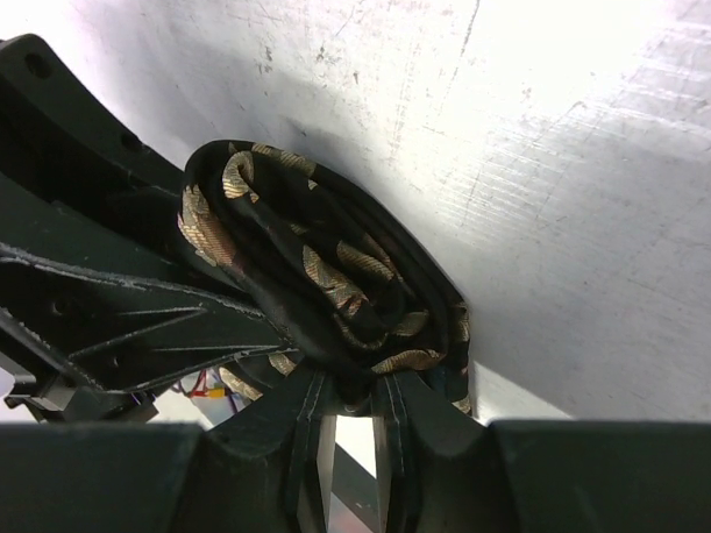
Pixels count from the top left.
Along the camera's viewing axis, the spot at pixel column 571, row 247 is 9.4 centimetres out.
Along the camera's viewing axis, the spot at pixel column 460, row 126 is 9.7 centimetres out.
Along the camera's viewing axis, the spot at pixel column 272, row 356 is 16.2 centimetres out.
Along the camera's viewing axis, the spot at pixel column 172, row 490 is 2.9 centimetres out.
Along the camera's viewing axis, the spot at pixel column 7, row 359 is 14.6 centimetres out.
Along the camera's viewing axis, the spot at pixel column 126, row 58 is 20.9 centimetres out.
